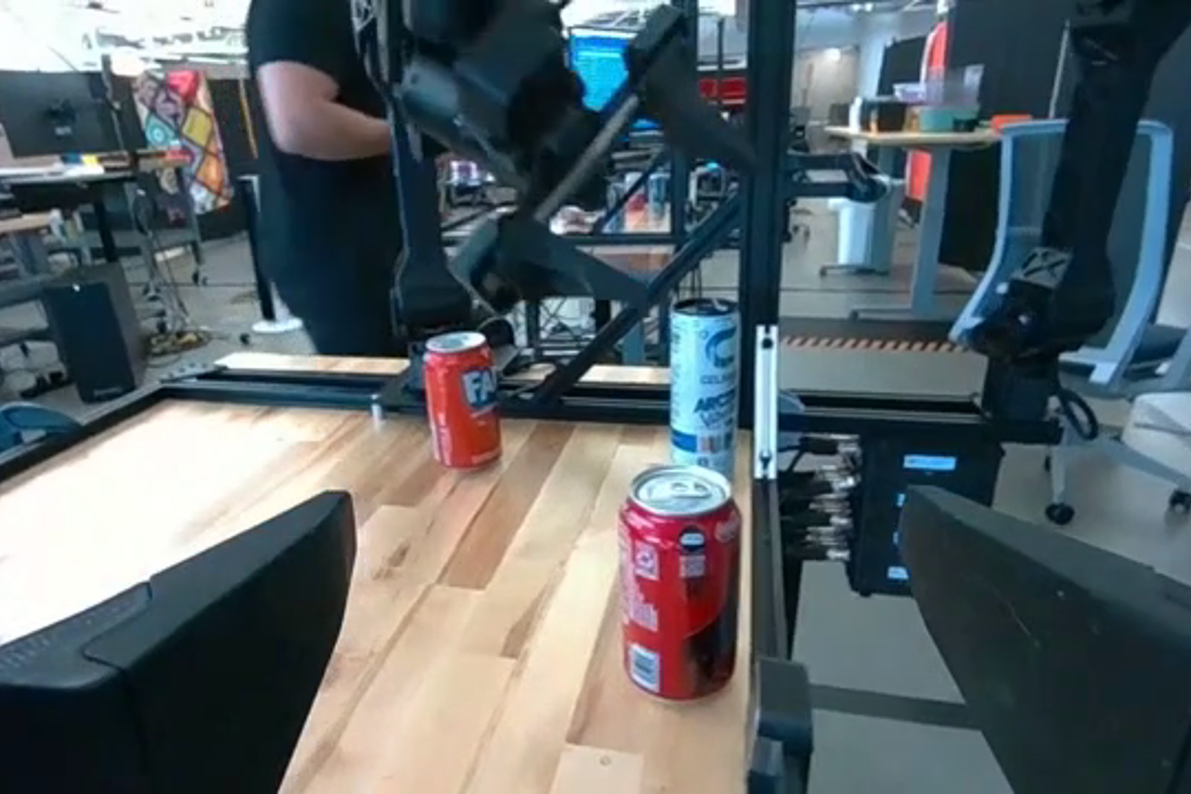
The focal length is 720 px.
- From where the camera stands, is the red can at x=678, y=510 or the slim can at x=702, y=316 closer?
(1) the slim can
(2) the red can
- (2) the red can
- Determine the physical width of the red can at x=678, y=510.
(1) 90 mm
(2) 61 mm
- (2) 61 mm
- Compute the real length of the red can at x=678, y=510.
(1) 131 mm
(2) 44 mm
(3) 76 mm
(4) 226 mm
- (1) 131 mm
